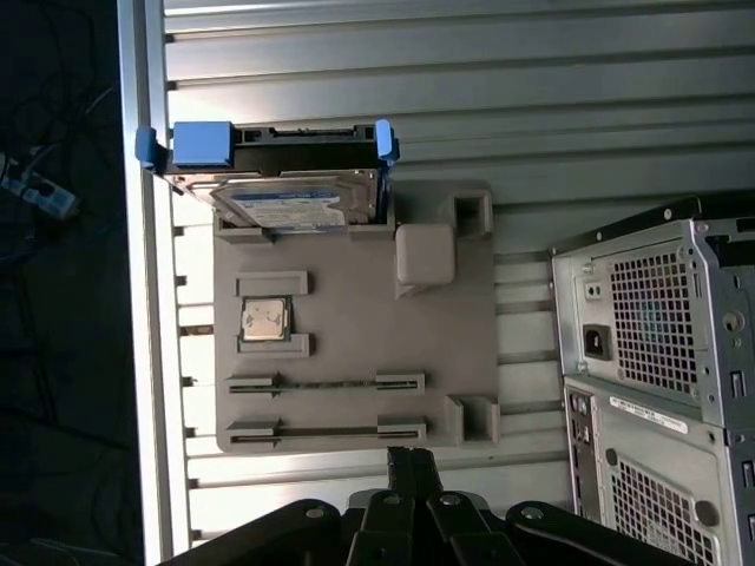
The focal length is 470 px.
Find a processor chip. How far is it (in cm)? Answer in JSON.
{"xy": [266, 317], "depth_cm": 35.3}
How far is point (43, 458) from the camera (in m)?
1.16
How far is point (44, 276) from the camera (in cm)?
117.5
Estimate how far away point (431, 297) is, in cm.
36.5
